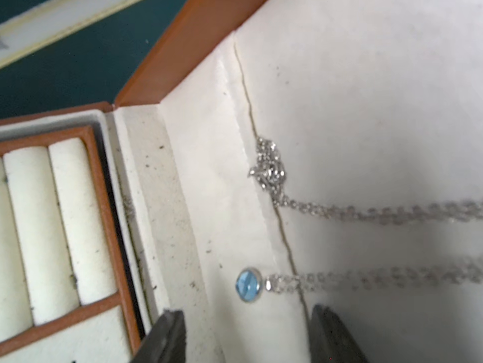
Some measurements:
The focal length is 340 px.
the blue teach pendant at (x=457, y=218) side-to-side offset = not in this picture
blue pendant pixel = (x=248, y=284)
